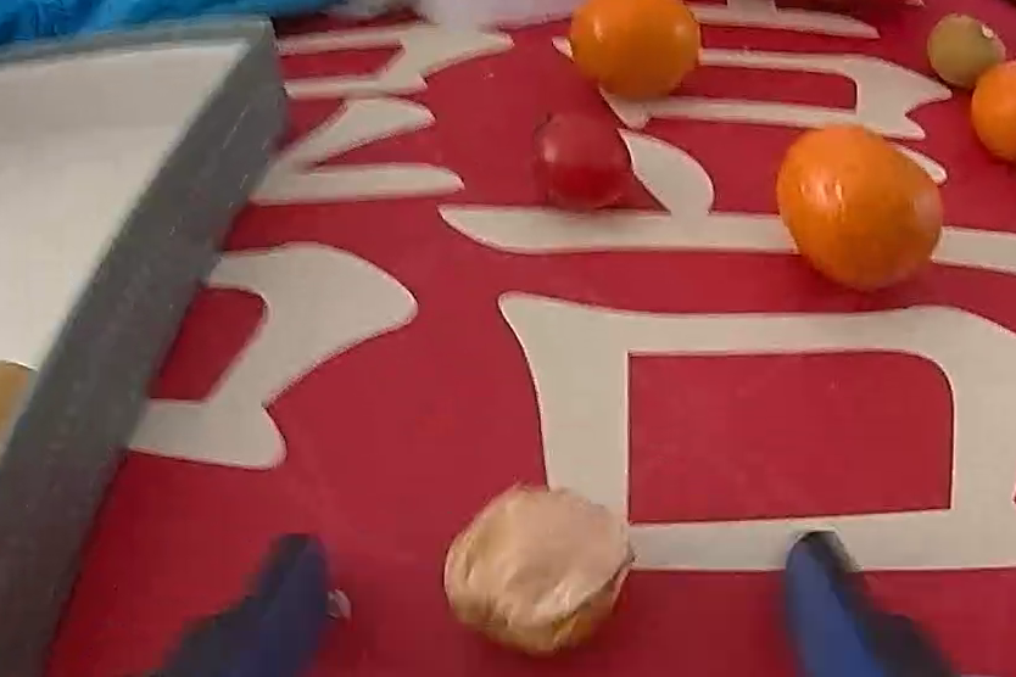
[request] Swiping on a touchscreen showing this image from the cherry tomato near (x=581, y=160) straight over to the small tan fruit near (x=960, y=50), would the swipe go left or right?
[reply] Right.
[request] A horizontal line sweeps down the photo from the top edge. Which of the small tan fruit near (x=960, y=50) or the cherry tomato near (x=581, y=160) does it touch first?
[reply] The small tan fruit.
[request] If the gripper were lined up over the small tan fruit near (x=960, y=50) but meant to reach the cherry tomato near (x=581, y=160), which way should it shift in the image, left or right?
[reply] Left.
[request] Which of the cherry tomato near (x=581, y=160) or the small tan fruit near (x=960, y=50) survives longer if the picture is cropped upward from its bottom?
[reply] The small tan fruit.
